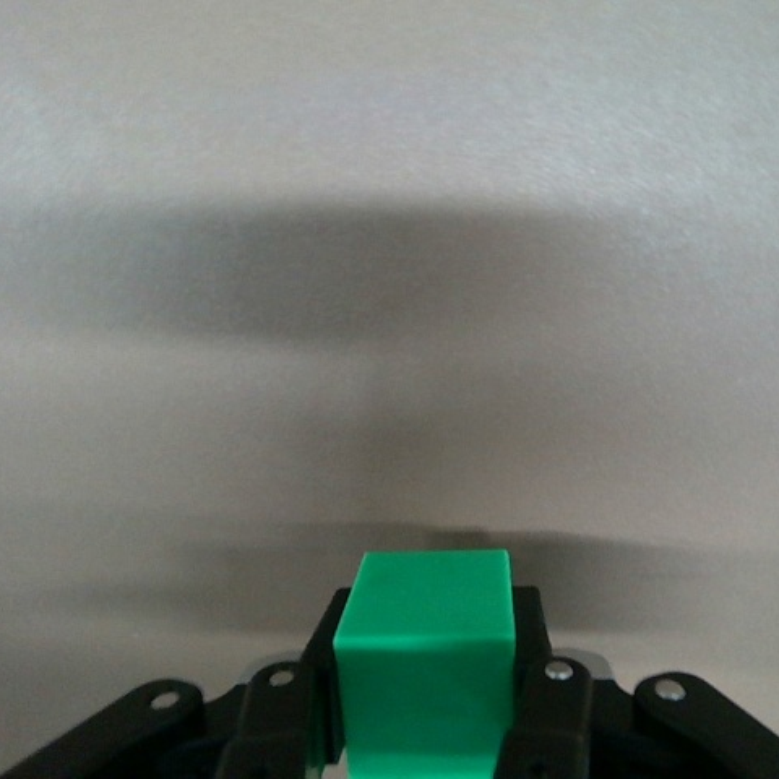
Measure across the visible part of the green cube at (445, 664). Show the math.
Real size: about 3.3 cm
Edge pixels: (338, 664), (513, 664)
Apparent size = 513 - 338 = 175 px
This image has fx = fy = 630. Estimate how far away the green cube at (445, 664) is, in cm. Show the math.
Distance from the camera = focal length * real size / apparent size = 630 * 3.3 / 175 = 11.9 cm
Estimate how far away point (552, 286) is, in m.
0.146
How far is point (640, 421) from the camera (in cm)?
15.4
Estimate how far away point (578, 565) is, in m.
0.166
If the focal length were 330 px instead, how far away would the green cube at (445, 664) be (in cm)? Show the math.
Distance from the camera = focal length * real size / apparent size = 330 * 3.3 / 175 = 6.2 cm
